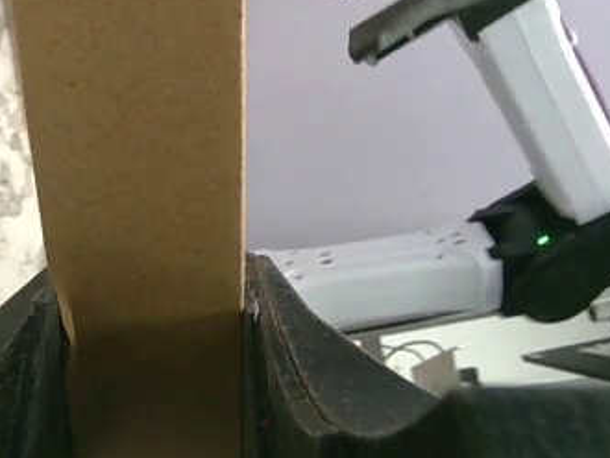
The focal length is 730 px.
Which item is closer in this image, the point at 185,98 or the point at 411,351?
the point at 185,98

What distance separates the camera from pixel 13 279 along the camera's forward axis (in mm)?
476

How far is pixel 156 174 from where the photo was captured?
0.102 m

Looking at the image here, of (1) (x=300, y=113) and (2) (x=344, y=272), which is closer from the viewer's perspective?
(2) (x=344, y=272)

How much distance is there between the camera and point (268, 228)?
91.0cm

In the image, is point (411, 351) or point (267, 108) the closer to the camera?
point (267, 108)

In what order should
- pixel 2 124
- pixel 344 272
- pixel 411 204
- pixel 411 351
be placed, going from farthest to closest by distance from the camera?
pixel 411 351, pixel 411 204, pixel 344 272, pixel 2 124

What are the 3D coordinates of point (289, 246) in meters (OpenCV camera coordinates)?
(-0.022, 0.021, 0.926)

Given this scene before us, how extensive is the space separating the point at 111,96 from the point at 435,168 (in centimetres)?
81.7

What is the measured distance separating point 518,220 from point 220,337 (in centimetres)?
48.2

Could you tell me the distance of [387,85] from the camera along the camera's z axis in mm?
832

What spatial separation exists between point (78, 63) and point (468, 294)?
19.96 inches

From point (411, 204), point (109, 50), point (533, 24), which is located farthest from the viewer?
point (411, 204)

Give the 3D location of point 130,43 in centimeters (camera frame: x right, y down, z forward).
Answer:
(-2.3, -2.4, 9.2)

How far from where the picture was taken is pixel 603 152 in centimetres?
51.3

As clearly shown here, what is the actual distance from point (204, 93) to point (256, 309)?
3.5 cm

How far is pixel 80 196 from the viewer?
0.101m

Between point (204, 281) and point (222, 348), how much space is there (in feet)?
0.042

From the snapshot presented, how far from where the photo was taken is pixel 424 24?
1.098 ft

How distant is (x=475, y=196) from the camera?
3.005 feet

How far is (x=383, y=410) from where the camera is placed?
73 mm

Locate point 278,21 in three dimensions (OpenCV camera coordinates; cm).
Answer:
(-2.9, -22.7, 78.1)

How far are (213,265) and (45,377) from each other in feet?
0.096
